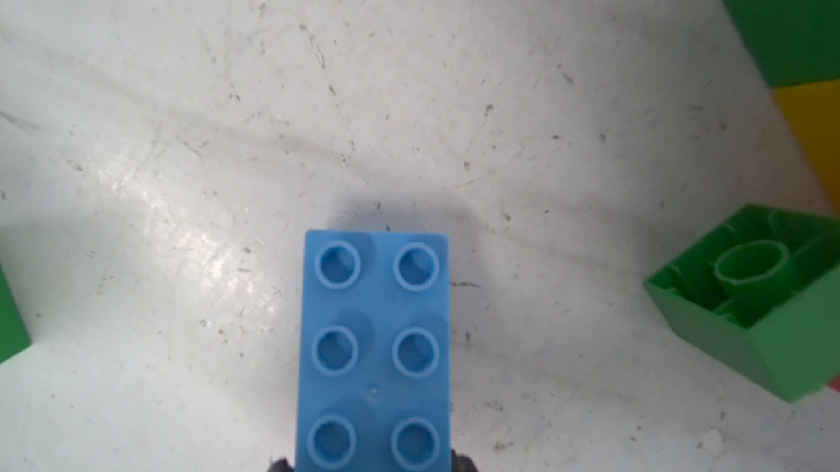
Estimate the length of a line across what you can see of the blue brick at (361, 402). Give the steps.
Real size ≈ 3.1 cm
Edge pixels: (298, 401), (450, 404)
Size in pixels = √((450 - 298)² + (404 - 401)²) = 152 px
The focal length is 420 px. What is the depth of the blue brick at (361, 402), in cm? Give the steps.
Distance = focal length × real size / size in pixels = 420 × 3.1 / 152 = 8.6 cm
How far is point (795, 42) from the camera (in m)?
0.09
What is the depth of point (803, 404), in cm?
12.0
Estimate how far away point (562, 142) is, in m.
0.10
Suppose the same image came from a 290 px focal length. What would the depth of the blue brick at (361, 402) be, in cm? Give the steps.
Distance = focal length × real size / size in pixels = 290 × 3.1 / 152 = 5.9 cm
